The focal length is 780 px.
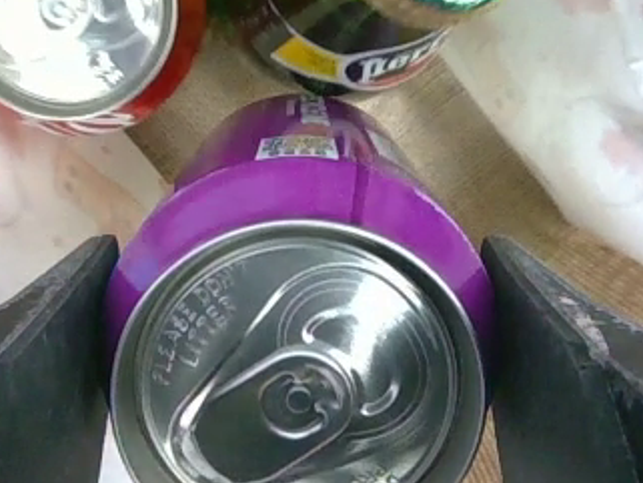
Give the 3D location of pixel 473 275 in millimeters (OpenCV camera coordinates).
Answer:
(23, 5, 119)

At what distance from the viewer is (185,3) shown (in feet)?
0.61

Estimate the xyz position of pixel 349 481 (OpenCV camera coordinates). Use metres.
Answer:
(0.004, 0.035, 0.120)

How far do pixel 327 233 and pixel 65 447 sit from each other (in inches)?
1.76

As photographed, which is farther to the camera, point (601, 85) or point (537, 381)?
point (601, 85)

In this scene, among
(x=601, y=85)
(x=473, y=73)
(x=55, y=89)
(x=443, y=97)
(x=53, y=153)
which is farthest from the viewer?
(x=443, y=97)

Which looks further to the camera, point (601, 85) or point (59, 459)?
point (601, 85)

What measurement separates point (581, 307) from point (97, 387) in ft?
0.23

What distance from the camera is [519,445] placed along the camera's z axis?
0.12 metres

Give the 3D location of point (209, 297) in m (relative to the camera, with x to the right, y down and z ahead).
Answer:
(-0.016, 0.008, 0.111)

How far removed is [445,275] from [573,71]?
12.6 cm

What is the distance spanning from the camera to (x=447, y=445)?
0.391ft

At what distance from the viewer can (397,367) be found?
115mm

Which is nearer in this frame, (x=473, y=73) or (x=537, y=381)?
(x=537, y=381)

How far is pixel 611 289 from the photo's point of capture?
241 millimetres

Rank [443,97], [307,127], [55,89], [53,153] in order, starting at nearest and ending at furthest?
[307,127] → [55,89] → [53,153] → [443,97]

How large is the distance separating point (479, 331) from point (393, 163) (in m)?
0.04

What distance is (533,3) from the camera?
214 mm

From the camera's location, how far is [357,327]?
0.11m

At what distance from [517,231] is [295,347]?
0.22 metres

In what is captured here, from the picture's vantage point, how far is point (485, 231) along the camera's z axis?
0.32m

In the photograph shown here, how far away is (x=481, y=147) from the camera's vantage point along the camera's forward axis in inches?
12.06

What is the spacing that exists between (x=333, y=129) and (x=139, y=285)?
0.163ft
